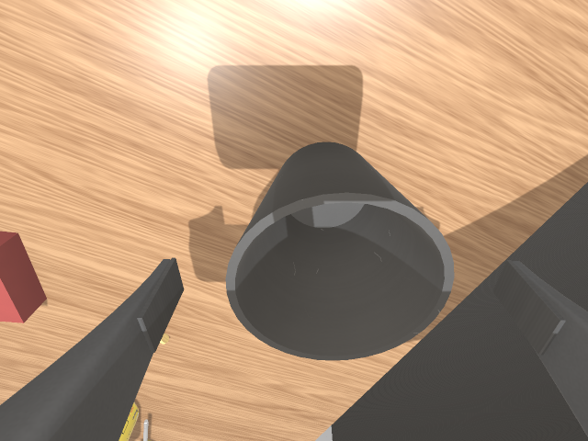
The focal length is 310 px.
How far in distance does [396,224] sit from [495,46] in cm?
8.7

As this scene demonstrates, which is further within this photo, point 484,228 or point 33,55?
point 484,228

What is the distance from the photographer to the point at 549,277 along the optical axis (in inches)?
53.16

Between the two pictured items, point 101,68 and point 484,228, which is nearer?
point 101,68

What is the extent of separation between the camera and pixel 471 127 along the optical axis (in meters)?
0.148

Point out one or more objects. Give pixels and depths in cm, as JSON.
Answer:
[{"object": "cup", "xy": [337, 261], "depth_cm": 15.6}]

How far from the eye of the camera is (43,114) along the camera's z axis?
151mm

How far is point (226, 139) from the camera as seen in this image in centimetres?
15.5

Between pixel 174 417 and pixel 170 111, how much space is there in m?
0.293

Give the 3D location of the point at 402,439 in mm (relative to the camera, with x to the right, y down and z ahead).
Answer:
(780, 1560, 2187)

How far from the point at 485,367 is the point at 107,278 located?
6.832 feet

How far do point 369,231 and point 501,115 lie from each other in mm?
83

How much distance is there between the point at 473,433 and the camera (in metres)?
2.122

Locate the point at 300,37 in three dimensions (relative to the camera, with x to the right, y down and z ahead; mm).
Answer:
(3, -78, 130)

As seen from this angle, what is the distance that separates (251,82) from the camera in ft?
0.460

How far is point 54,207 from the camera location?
17.8 centimetres

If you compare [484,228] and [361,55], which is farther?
[484,228]

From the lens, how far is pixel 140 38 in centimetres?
13.2
